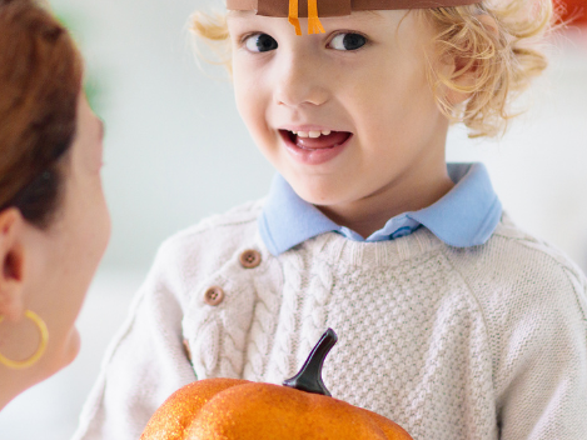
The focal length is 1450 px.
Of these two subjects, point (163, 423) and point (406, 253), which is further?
point (406, 253)

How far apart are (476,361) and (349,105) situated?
8.9 inches

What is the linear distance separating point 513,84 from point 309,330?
0.95ft

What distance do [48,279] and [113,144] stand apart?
3.92m

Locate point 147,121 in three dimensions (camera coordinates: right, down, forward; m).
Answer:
(-0.49, -0.33, 4.85)

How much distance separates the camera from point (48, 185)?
0.96 m

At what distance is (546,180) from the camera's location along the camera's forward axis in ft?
12.2

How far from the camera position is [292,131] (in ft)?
4.01

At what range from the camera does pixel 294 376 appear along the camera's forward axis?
1.05 m

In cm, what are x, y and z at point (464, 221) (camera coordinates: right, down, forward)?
(14, 0, 120)

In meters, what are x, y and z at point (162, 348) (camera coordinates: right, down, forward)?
(-0.11, 0.11, 1.24)

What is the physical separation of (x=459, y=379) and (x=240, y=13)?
346 millimetres

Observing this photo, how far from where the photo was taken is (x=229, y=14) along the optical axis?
48.1 inches

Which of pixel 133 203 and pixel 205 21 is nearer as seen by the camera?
pixel 205 21

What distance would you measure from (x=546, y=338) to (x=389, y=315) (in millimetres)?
123

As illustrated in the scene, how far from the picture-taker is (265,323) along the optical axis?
122 cm

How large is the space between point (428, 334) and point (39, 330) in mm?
326

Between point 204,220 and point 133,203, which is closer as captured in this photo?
point 204,220

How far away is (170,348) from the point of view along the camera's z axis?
1239mm

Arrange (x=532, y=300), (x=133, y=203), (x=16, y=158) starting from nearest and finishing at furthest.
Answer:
(x=16, y=158) → (x=532, y=300) → (x=133, y=203)

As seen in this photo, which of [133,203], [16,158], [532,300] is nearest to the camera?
[16,158]

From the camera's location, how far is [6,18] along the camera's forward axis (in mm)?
930

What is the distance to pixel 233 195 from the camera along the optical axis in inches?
187
